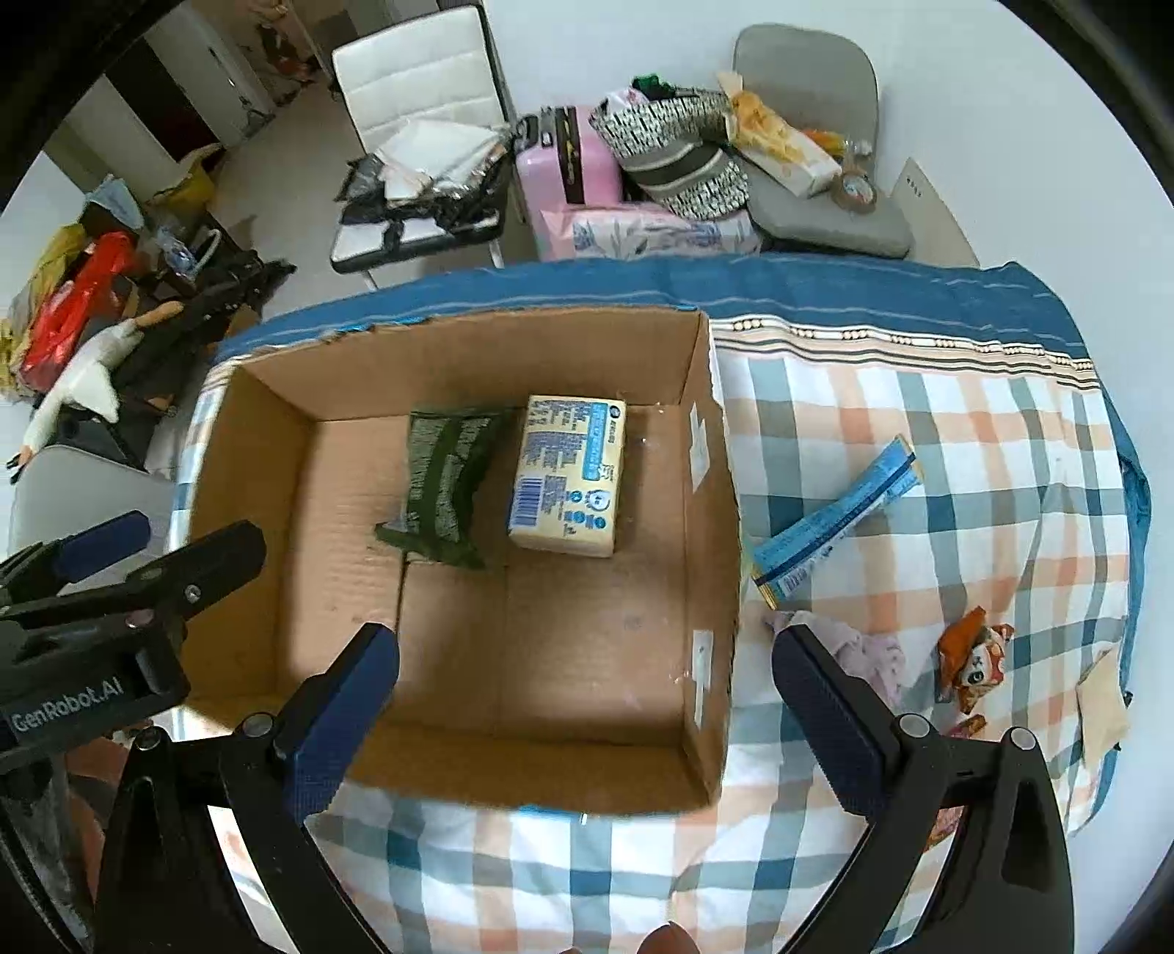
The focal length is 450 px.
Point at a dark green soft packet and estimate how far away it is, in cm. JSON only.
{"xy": [447, 483], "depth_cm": 26.8}
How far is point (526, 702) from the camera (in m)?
0.27
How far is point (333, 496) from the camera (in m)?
0.32
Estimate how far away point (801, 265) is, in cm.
34.8
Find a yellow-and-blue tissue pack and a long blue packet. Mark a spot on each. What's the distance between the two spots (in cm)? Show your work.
Yellow-and-blue tissue pack: pixel (568, 474), depth ≈ 25.9 cm
Long blue packet: pixel (836, 518), depth ≈ 27.2 cm
Difference across the image ≈ 18.2 cm
Depth difference = 27.2 - 25.9 = 1.3 cm
Straight-line distance = sqrt(difference across the image^2 + depth difference^2) = sqrt(18.2^2 + 1.3^2) = 18.2 cm
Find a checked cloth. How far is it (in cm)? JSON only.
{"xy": [916, 410], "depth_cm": 29.5}
